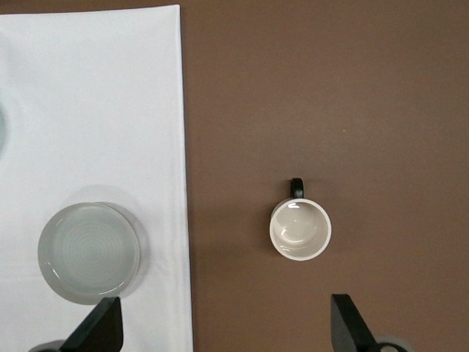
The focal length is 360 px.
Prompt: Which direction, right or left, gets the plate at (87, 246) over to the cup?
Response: right

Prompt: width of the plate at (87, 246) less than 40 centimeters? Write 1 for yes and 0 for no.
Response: 1

